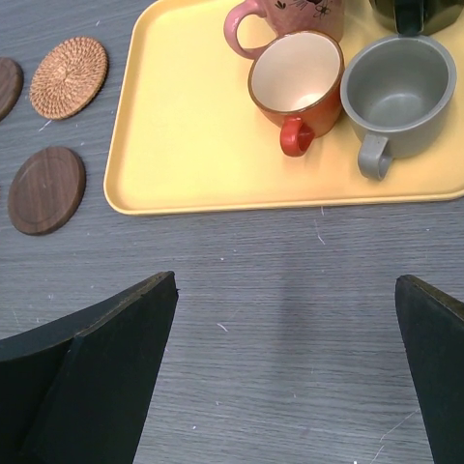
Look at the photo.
The vertical direction in the picture that takes the brown coaster at (70, 76) to the square yellow tray at (194, 147) is down.
In this photo, the way the brown coaster at (70, 76) must go, left or right, to reach the square yellow tray at (194, 147) is right.
toward the grey cup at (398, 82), the camera-relative depth direction for the brown coaster at (70, 76): closer
Horizontally in the image, the grey cup is, relative to the square yellow tray at (194, 147), to the right.
